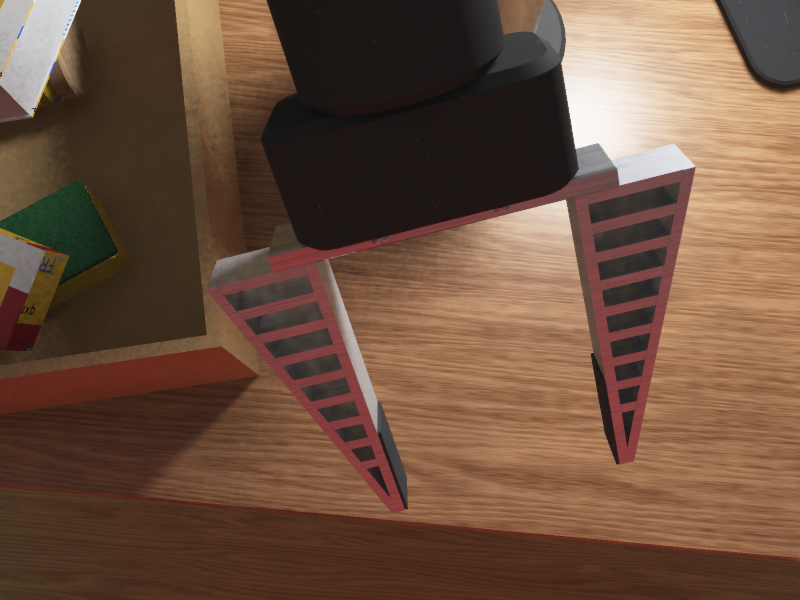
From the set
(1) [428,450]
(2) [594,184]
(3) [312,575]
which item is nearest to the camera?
(2) [594,184]

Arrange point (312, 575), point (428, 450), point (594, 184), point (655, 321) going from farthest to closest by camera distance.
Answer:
point (312, 575) → point (428, 450) → point (655, 321) → point (594, 184)

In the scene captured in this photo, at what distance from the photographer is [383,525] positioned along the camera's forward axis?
1.422 meters

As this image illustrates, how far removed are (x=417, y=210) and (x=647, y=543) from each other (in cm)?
41.2

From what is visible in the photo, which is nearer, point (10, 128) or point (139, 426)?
point (139, 426)

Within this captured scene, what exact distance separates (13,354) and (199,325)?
0.133 metres

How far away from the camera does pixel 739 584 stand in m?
1.394

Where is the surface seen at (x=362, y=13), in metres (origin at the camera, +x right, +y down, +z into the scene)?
(-0.008, -0.064, 0.180)

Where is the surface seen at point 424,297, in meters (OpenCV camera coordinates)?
(0.018, -0.002, 0.583)

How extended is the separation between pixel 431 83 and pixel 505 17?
0.353m

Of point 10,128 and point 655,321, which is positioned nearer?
point 655,321

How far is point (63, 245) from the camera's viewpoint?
55.4 centimetres

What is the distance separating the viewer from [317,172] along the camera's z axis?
8.13 inches

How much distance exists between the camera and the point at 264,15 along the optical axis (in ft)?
2.088

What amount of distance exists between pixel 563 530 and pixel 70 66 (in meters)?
0.472

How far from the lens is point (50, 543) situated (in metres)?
1.420

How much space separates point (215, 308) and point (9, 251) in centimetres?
15.7

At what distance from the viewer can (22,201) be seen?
599mm

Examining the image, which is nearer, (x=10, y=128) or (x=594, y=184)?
(x=594, y=184)

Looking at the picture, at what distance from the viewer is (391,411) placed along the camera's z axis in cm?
56.4

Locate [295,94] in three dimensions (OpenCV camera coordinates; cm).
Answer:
(-3.0, -5.9, 23.2)

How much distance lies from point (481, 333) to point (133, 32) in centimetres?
35.8

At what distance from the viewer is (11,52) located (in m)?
0.441
